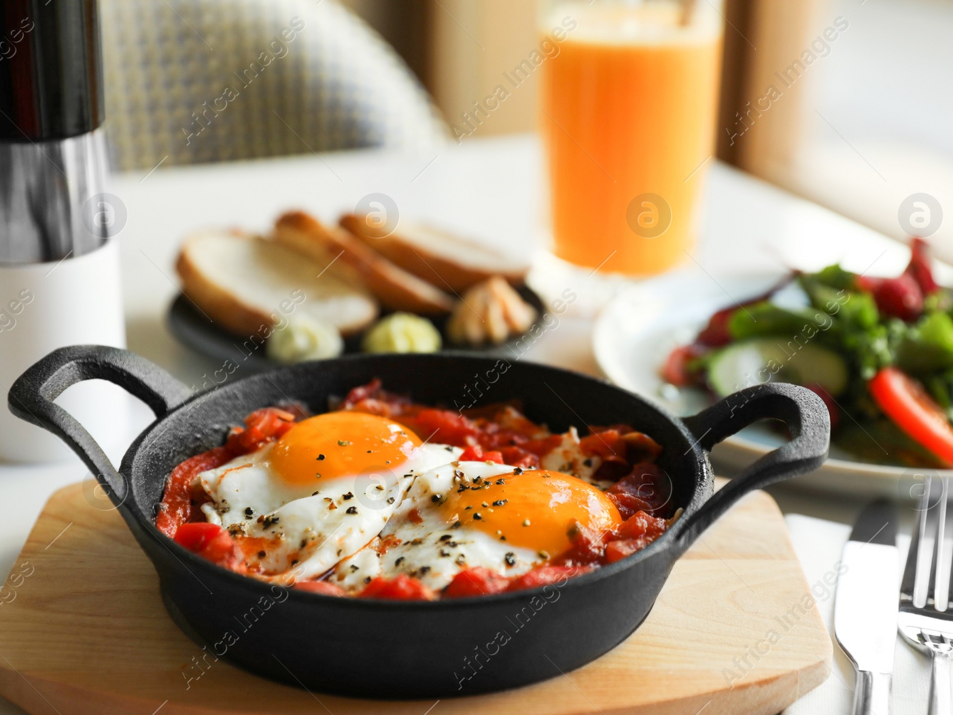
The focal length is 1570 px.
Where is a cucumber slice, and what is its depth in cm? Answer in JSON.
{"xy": [775, 366], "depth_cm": 60.4}
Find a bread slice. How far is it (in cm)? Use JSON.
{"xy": [266, 285], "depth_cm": 66.9}
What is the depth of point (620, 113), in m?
0.717
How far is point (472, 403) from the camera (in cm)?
52.6
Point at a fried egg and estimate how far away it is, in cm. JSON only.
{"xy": [478, 524], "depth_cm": 45.0}
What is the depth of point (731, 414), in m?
0.468
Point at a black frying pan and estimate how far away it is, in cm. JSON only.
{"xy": [413, 627], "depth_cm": 40.3}
